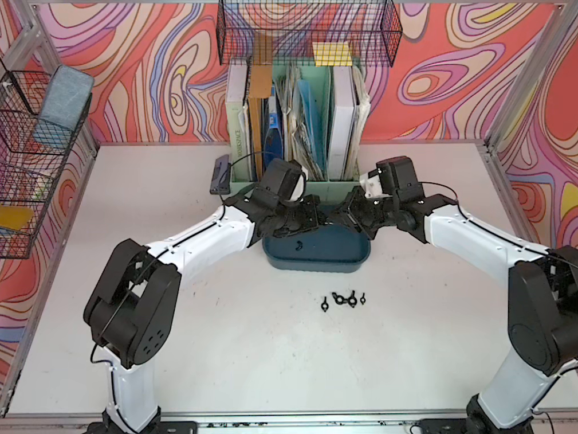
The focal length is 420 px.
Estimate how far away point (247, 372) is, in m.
0.840
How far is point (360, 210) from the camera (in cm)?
81.7
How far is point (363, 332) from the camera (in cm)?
88.2
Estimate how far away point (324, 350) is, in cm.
86.3
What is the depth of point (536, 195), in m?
1.076
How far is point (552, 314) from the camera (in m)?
0.478
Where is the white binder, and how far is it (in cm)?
(342, 105), 93.7 cm
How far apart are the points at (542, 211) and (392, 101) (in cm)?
46.8
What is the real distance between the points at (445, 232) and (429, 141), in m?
0.711
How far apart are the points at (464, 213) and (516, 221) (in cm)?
56.0
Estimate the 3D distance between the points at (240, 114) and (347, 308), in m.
0.481
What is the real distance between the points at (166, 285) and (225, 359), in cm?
44.8
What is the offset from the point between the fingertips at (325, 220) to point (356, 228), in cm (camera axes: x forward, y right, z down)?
-5.3, 5.6, 1.2
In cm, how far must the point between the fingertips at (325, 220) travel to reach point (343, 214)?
9.1
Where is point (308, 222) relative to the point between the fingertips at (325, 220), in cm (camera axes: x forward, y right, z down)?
-9.3, -4.3, -0.5
